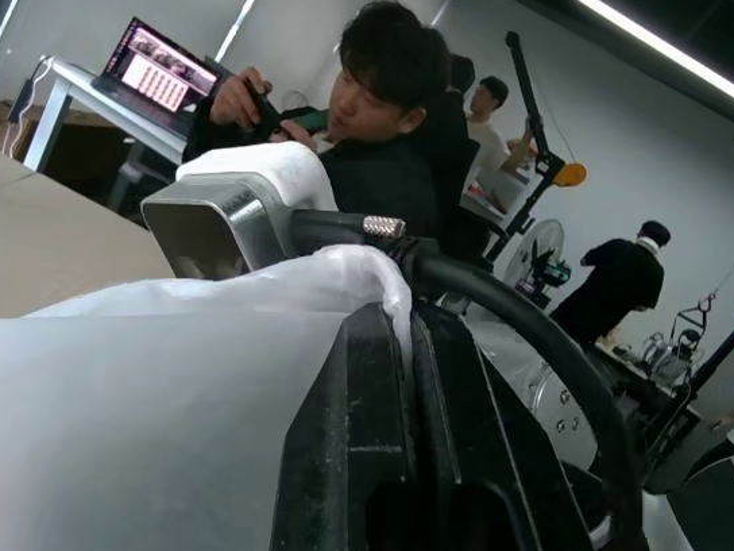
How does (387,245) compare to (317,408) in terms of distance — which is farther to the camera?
(387,245)

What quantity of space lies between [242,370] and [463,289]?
0.044m

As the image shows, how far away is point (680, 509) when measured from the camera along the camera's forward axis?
0.926 feet

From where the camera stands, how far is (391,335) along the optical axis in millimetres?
81

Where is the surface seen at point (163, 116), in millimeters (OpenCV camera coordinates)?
(-583, -456, 1501)

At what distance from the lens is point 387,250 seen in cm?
11.5

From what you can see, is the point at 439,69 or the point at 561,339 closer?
the point at 561,339

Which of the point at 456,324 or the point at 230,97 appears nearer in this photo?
the point at 456,324

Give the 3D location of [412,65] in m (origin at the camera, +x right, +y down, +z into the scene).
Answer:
(0.078, -0.365, 0.930)

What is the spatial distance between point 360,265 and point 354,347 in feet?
0.099

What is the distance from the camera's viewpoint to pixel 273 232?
0.130 m

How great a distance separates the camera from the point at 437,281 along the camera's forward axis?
0.102m

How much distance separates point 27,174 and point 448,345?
0.602 meters

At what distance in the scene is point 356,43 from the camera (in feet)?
3.055

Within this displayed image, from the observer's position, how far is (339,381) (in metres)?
0.070

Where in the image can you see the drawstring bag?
(115, 413)

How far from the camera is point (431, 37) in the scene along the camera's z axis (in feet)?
3.109
